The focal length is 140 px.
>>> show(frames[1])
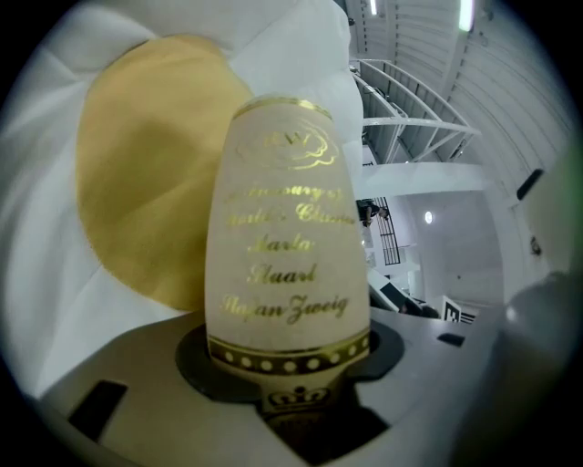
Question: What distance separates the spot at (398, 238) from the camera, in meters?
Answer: 6.23 m

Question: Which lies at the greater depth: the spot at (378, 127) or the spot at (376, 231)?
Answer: The spot at (376, 231)

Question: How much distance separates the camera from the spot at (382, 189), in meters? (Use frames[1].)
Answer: 1.14 m

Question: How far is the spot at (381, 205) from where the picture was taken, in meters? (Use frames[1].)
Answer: 6.57 m

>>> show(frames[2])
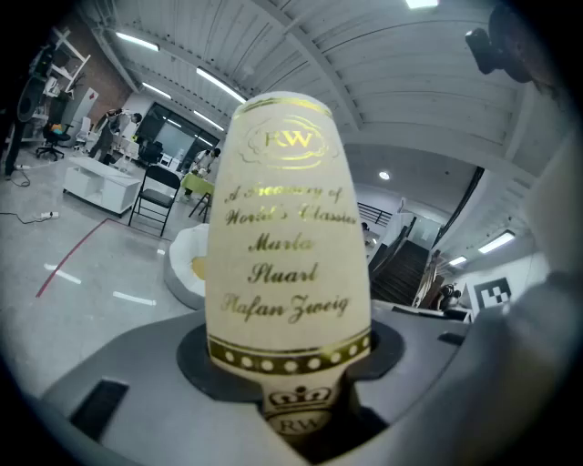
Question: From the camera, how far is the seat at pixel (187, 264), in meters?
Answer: 0.98 m

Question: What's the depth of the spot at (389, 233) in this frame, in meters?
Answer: 3.04 m

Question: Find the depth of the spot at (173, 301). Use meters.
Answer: 0.78 m

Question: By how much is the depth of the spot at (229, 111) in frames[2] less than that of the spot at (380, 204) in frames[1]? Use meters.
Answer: 3.38 m

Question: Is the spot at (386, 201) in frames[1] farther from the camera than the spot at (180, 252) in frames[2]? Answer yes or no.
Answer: Yes

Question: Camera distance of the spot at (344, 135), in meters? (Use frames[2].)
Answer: 2.03 m

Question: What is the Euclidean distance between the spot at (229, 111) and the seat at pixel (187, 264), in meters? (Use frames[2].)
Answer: 4.71 m

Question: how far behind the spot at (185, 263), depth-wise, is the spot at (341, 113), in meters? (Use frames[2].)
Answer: 0.84 m

